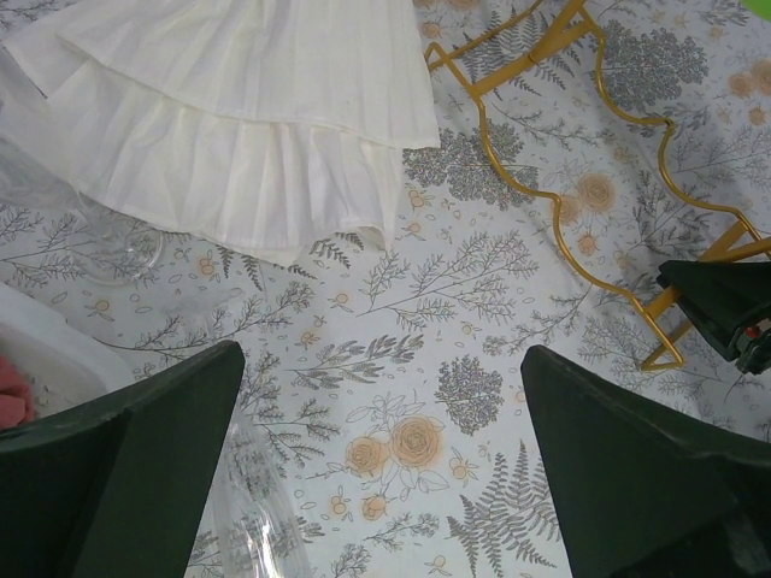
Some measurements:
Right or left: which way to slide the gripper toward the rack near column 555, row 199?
right
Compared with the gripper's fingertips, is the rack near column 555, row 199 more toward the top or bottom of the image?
top
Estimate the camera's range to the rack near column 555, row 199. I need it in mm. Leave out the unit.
430
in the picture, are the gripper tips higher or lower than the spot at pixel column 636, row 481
higher
